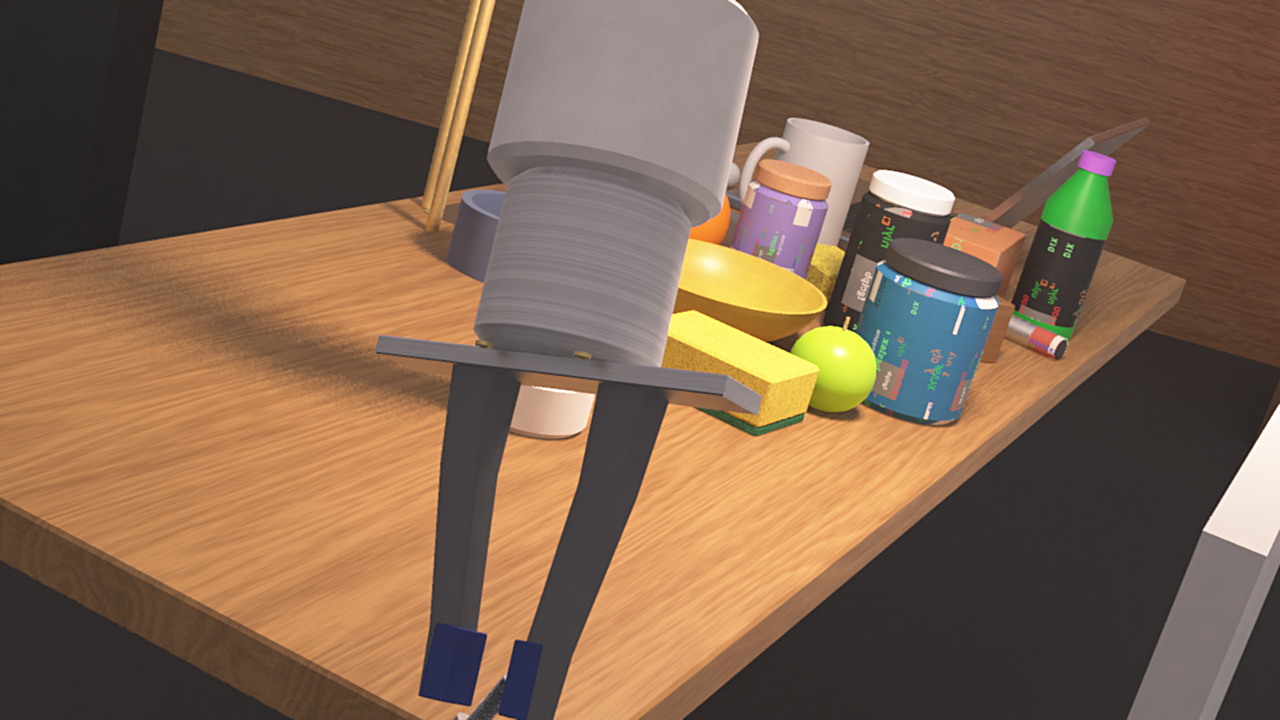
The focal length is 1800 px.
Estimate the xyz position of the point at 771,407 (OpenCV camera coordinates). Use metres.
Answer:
(0.083, 0.030, 1.138)

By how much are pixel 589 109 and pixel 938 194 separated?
35.20 inches

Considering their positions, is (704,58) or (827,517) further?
(827,517)

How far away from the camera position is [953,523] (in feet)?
9.530

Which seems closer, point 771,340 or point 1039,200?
point 771,340

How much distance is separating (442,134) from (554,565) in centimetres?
95.3

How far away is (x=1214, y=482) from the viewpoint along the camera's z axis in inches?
138.47

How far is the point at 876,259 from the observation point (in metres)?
1.370

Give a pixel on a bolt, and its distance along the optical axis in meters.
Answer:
(487, 704), 0.510 meters

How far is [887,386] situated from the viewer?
4.089 ft

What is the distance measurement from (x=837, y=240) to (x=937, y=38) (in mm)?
2951

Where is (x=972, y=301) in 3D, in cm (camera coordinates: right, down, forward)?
(22.7, -4.0, 122.9)

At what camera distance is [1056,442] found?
348.3 cm

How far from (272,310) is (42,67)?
1.596m

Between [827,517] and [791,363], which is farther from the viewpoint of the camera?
[791,363]

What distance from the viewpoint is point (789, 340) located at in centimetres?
136.6

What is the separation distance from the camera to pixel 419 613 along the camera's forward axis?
2.612ft

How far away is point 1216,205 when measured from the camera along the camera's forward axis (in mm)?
4537

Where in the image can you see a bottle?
[1066, 248]
